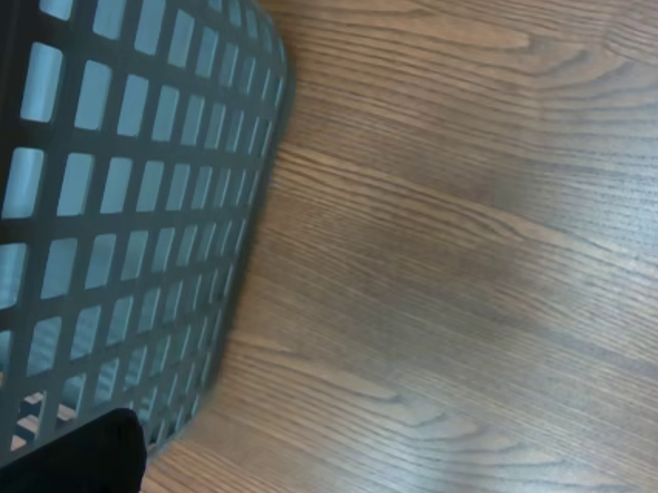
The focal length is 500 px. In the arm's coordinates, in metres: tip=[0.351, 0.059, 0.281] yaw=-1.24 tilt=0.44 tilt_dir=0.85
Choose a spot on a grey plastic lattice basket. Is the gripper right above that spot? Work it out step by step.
Grey plastic lattice basket: at (98, 90)
Going straight down, the gripper lands at: (483, 276)
Error right in the image ≈ -0.138 m
Error up in the image ≈ 0.091 m
Image right, in the arm's axes = (cos(yaw), sin(yaw)) = (cos(-1.24), sin(-1.24)) = (0.325, -0.946)
Image up, in the arm's axes = (-sin(yaw), cos(yaw)) = (0.946, 0.325)
Move = error right * image right + error up * image up = -0.138 * (0.325, -0.946) + 0.091 * (0.946, 0.325) = (0.041, 0.160) m
Target = tip + move = (0.351, 0.059) + (0.041, 0.160) = (0.392, 0.219) m
Length of the move = sqrt(0.041^2 + 0.160^2) = 0.165 m
Lined up (within 0.02 m)? 0.165 >= 0.02, so no
